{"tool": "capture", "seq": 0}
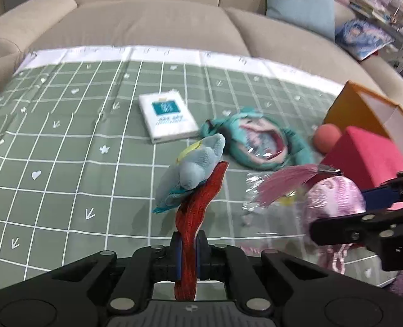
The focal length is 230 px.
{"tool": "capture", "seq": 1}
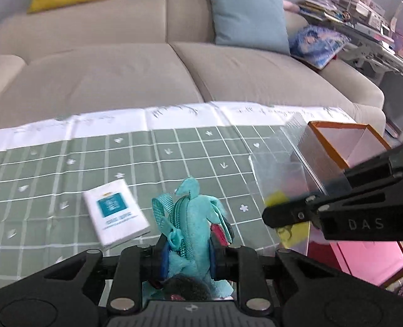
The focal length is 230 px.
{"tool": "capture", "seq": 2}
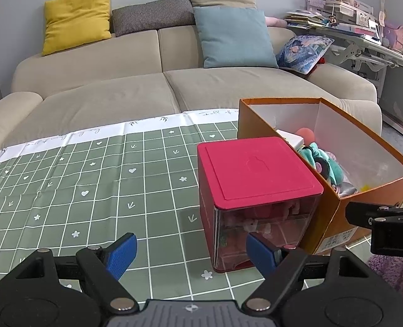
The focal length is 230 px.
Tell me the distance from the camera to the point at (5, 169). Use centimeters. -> Close to 46.4 cm.
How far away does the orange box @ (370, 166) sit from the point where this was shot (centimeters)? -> Somewhere near 35.0 cm.
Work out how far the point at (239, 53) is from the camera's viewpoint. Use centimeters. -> 112.6 cm, roughly.
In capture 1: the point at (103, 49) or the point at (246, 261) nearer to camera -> The point at (246, 261) is nearer the lens.
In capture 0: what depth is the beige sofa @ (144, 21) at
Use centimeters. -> Approximately 63.1 cm.
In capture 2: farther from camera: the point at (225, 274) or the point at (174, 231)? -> I'd go with the point at (174, 231).
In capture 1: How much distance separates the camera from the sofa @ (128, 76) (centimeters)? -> 64.5 cm or so.
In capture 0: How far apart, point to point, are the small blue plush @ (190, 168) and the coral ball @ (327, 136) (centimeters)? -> Roughly 31.9 cm.
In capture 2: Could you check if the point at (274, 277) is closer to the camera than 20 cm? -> Yes.
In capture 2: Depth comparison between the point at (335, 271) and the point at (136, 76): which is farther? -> It's the point at (136, 76).
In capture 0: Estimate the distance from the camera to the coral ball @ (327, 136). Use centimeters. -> Roughly 35.4 cm from the viewpoint.
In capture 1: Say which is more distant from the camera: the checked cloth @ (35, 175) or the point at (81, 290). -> The checked cloth @ (35, 175) lies farther out.
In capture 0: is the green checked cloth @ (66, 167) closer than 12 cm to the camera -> No.
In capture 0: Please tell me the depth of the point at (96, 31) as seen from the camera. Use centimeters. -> The depth is 56.1 cm.
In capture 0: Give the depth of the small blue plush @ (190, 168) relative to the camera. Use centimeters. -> The camera is 13.0 cm from the small blue plush @ (190, 168).
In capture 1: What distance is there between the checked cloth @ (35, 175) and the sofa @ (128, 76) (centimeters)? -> Approximately 42.5 cm.
